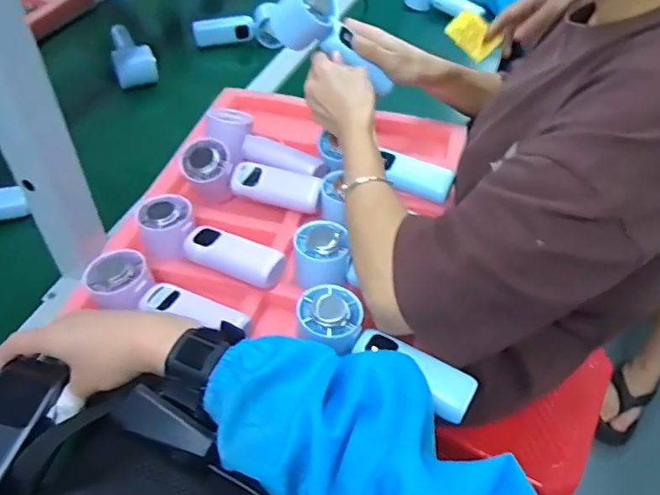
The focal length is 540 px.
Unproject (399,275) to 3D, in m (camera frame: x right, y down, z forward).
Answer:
(0.054, 0.022, 0.419)

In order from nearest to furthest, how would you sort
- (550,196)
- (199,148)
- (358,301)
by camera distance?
1. (550,196)
2. (358,301)
3. (199,148)

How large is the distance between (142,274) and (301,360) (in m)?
0.19

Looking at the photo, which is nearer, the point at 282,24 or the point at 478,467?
the point at 478,467

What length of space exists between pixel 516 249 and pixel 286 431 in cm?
20.5

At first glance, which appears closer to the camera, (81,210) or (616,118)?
(616,118)

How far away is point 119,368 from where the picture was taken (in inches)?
15.21

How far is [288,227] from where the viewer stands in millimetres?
561

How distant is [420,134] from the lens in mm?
724

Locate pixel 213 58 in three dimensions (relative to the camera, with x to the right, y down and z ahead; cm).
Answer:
(-20.6, -33.0, 94.8)

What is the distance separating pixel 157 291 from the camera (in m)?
0.46

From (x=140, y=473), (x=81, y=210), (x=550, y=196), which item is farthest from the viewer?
(x=81, y=210)

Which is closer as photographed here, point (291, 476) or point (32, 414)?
point (291, 476)

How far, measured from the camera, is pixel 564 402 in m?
0.76

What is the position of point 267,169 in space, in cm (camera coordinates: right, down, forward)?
(-6.8, -8.3, 57.9)

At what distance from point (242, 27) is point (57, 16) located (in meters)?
0.35

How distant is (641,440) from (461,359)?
1.00 metres

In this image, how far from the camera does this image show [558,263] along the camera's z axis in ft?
1.32

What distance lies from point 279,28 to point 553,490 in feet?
2.14

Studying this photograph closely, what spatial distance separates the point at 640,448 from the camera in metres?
1.20

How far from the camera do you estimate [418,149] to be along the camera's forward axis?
69.0cm

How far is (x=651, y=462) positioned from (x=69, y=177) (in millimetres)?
1294

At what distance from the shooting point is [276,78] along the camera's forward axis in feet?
2.83
